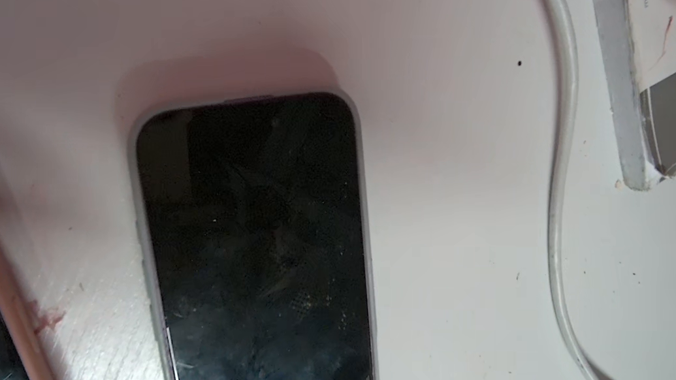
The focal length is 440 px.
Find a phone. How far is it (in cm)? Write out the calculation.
Location: (249, 183)
Edges: (159, 335), (370, 307)
Apparent span = √((370 - 159)² + (335 - 307)²) = 213 px
Real span ≈ 7.2 cm
Depth = focal length · real span / apparent span = 440 · 7.2 / 213 = 14.9 cm
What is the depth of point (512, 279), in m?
0.192
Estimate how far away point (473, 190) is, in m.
0.180
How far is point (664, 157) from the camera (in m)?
0.199
